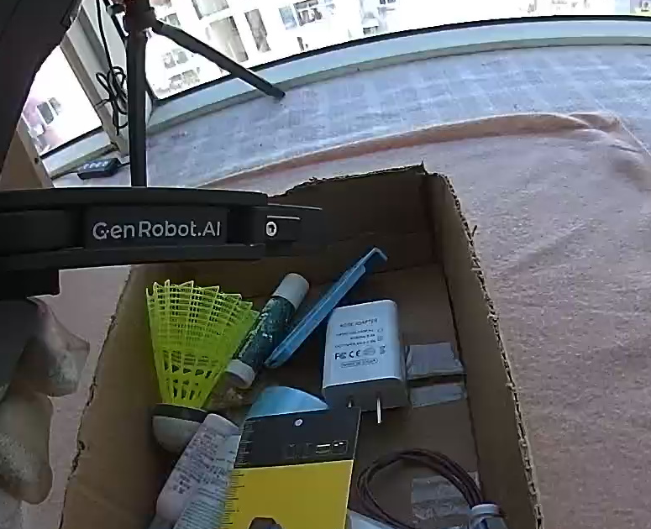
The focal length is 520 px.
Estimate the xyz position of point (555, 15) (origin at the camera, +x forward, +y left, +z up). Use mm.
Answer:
(540, -261, 322)

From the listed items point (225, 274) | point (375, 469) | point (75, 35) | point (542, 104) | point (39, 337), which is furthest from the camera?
point (75, 35)

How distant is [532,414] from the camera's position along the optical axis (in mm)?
214

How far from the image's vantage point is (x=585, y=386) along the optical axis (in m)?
0.21

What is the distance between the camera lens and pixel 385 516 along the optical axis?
193 mm

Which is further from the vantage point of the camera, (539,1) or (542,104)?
(539,1)

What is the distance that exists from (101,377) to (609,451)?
9.14 inches

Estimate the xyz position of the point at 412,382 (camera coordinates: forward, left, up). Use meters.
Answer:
(0.239, -0.041, -0.056)

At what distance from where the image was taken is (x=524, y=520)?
0.13m

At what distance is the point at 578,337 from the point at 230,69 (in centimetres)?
43.8

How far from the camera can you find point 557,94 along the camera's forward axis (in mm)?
434

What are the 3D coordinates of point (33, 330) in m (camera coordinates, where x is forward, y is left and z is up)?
(0.142, 0.091, -0.015)

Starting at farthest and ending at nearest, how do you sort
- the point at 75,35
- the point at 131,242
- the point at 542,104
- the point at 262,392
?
the point at 75,35 > the point at 542,104 > the point at 262,392 > the point at 131,242

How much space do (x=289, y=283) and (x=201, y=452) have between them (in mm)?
106

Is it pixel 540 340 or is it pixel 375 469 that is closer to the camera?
pixel 375 469

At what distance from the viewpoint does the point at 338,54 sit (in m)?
0.57

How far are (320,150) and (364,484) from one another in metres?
0.30

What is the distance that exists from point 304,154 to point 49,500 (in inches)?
12.64

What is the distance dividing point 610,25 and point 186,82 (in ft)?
1.67

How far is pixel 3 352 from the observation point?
134mm

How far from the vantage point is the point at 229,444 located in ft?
0.69

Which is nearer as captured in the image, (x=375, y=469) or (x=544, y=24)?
(x=375, y=469)

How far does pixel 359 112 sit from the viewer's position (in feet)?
1.59
